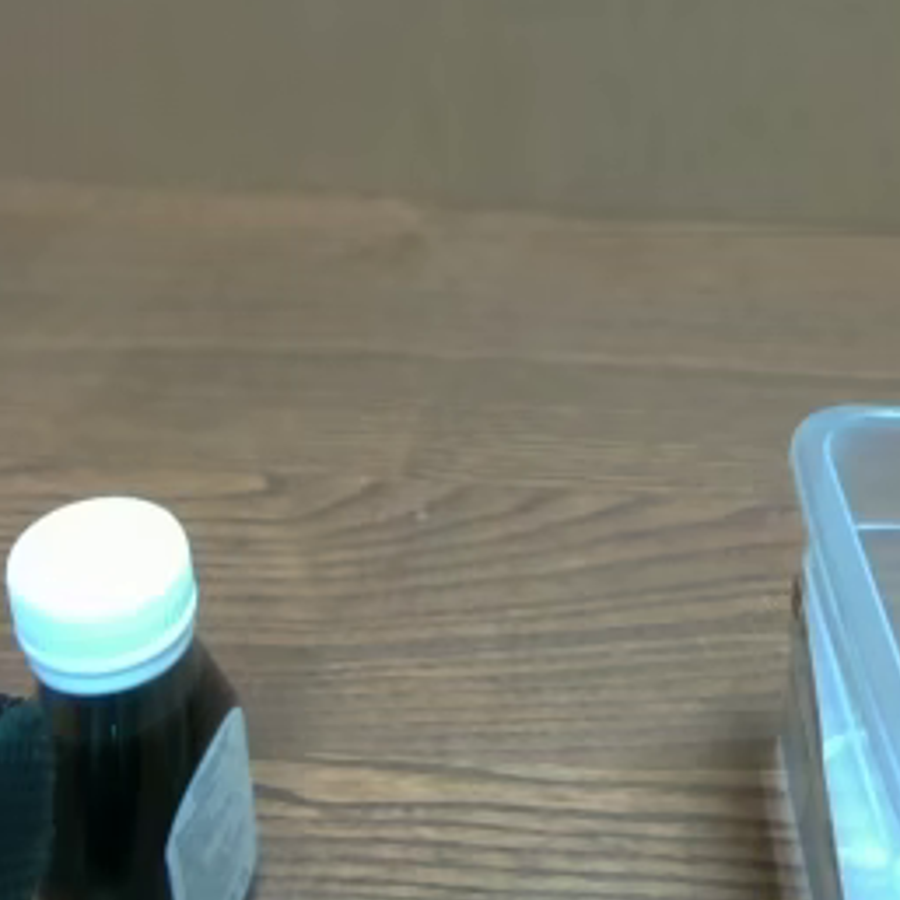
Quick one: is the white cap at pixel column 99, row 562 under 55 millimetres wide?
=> Yes
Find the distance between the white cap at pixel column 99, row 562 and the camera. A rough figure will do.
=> 193 millimetres
